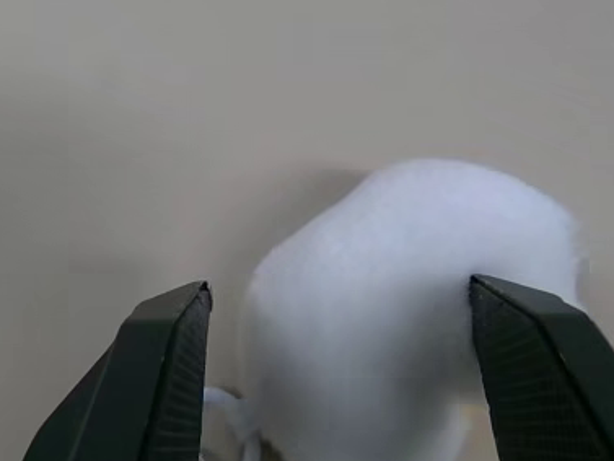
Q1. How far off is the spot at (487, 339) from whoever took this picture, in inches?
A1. Approximately 3.6 inches.

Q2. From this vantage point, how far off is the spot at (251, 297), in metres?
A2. It's 0.107 metres away.

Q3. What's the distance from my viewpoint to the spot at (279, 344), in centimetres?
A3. Depth: 10.1 centimetres.

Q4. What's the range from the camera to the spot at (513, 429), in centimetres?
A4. About 8.4 centimetres.

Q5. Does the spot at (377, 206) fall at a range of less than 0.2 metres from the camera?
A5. yes

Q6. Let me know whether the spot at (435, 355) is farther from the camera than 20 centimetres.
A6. no

